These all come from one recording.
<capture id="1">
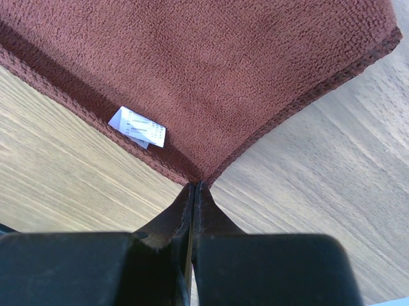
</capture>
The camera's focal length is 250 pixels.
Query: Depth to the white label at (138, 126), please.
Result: 143mm or so.
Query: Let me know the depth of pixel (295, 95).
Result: Looks like 123mm.
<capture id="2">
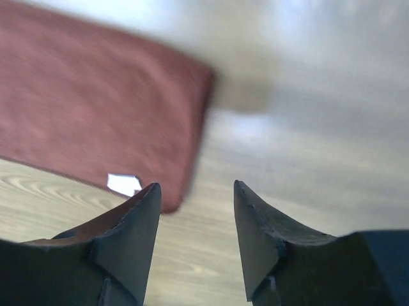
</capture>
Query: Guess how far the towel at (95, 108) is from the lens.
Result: Maybe 205mm.
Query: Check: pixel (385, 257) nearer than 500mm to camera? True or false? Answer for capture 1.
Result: True.
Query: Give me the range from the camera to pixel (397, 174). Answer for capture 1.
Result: Roughly 149mm from the viewpoint.
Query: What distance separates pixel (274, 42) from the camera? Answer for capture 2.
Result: It's 163mm away.
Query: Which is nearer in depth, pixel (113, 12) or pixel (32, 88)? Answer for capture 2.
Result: Pixel (113, 12) is in front.
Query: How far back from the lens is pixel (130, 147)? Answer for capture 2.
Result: Roughly 221mm.
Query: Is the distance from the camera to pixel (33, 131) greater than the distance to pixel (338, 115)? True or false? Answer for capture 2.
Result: True.
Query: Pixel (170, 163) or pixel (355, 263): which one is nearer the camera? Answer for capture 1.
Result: The closer one is pixel (170, 163).
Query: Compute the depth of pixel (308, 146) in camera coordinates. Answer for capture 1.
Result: Approximately 144mm.
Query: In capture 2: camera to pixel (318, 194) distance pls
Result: 221mm, roughly.
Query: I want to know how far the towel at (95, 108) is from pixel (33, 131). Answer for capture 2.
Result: ~71mm
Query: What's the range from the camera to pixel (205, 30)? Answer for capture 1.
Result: I'd estimate 111mm.
